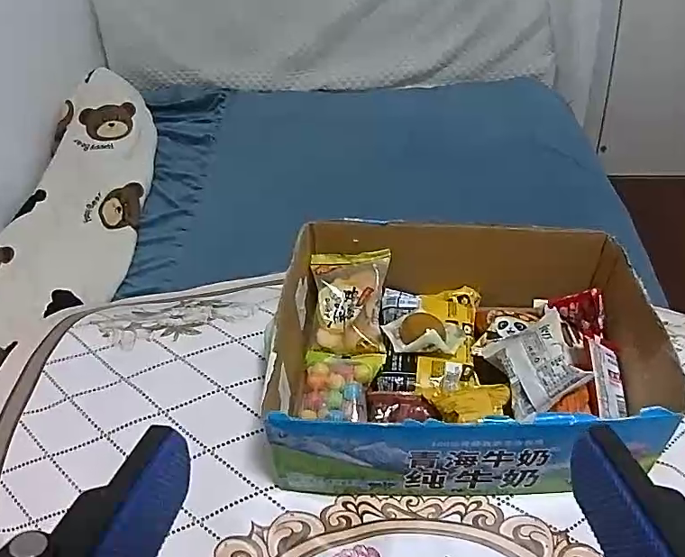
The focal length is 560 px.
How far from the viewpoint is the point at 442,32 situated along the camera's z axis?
1.561 m

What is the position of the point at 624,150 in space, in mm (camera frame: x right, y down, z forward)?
(1077, -493, 1900)

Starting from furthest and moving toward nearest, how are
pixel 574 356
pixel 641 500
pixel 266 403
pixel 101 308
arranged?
1. pixel 101 308
2. pixel 574 356
3. pixel 266 403
4. pixel 641 500

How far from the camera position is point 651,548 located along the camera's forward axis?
6.6cm

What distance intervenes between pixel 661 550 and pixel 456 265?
518 mm

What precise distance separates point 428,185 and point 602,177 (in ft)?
1.462

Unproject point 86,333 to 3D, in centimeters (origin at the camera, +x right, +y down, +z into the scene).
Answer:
(-28.3, 6.0, 56.4)

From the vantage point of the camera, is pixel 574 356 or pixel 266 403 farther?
pixel 574 356

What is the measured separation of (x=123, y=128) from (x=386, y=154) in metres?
0.711

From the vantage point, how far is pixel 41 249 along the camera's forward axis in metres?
1.113

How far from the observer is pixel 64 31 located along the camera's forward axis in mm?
1383

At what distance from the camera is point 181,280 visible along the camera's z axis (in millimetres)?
1141

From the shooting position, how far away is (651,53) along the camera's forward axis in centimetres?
161.4

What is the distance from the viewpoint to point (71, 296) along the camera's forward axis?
1.054 meters

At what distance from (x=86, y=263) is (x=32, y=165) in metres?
0.412

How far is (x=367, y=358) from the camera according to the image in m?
0.507

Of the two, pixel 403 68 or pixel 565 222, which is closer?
pixel 565 222

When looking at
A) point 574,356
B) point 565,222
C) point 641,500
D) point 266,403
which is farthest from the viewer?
point 565,222

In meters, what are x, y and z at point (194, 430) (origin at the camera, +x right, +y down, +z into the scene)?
(-0.135, 0.136, 0.475)

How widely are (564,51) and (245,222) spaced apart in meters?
1.206

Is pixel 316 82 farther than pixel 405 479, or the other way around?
pixel 316 82

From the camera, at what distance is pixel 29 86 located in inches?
49.16
